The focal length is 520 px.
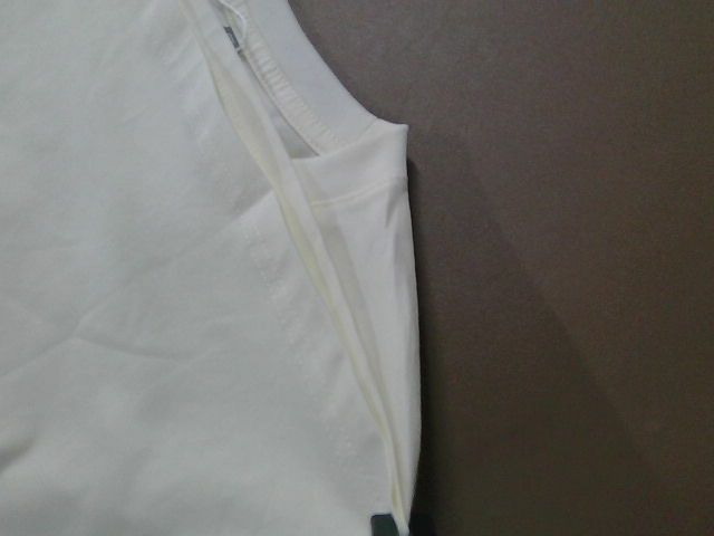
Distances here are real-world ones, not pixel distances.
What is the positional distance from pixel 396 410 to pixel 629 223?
115 mm

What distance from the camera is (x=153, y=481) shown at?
21.3 cm

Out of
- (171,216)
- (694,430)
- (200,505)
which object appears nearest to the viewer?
(694,430)

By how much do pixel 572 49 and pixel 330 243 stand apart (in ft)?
0.421

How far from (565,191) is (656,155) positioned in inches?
1.47

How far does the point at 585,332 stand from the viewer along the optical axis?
0.645 ft

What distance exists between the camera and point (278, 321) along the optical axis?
21.5 cm

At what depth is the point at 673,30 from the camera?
0.207 meters

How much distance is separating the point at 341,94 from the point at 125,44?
111mm

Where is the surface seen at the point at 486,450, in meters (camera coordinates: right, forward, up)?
(0.049, 0.197, -0.070)

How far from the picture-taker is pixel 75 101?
0.248 metres

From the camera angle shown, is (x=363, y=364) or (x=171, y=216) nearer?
(x=363, y=364)

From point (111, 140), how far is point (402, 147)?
0.137 metres

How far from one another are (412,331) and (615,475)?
0.295ft

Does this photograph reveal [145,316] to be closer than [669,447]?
No

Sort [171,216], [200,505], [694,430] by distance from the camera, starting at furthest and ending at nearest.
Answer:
[171,216]
[200,505]
[694,430]

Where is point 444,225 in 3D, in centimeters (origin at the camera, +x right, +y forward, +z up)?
(3.5, 21.1, 1.7)

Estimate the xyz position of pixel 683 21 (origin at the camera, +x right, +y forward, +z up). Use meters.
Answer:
(0.131, 0.207, 0.099)

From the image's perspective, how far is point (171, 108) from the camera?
0.237 m

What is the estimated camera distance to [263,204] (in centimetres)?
22.3

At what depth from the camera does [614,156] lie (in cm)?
20.4

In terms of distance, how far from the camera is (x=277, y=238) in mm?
219

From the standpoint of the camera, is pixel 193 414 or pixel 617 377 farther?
pixel 193 414
